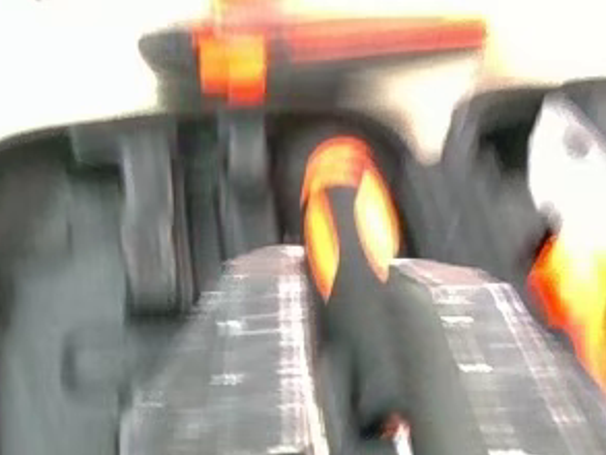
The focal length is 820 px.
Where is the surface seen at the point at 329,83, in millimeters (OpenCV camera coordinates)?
(10, -49, 285)

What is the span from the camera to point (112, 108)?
274mm

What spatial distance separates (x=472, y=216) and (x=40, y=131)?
125mm

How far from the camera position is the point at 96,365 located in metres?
0.21

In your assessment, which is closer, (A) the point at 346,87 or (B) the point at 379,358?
(B) the point at 379,358

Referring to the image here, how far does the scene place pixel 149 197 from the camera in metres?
0.22

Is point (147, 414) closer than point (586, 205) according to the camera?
Yes

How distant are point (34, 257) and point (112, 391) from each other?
0.05 meters

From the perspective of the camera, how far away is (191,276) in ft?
0.72

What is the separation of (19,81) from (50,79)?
1.1cm

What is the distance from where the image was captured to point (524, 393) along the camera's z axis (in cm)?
7.0

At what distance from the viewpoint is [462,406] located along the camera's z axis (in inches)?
2.74

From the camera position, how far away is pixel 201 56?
276 mm

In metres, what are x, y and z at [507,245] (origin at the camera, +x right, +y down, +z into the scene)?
(0.053, 0.005, 0.213)

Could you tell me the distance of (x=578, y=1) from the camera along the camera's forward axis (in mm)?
322

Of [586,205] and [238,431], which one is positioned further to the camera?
[586,205]
